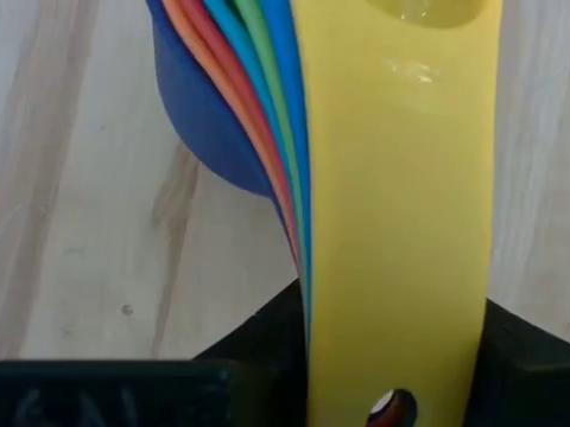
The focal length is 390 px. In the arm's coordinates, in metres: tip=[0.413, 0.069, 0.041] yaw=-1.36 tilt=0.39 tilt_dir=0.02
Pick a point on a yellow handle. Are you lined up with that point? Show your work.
Yellow handle: pixel (397, 273)
Going straight down, the gripper lands at: (363, 282)
Error right in the image: about -0.003 m
Error up in the image: about 0.008 m
Image right, in the arm's axes = (cos(yaw), sin(yaw)) = (cos(-1.36), sin(-1.36)) = (0.209, -0.978)
Image up, in the arm's axes = (-sin(yaw), cos(yaw)) = (0.978, 0.209)
Move = error right * image right + error up * image up = -0.003 * (0.209, -0.978) + 0.008 * (0.978, 0.209) = (0.007, 0.005) m
Goal = tip + move = (0.413, 0.069) + (0.007, 0.005) = (0.420, 0.074) m
Length of the move = sqrt(0.007^2 + 0.005^2) = 0.009 m
Lined up (within 0.02 m)? 0.009 < 0.02, so yes
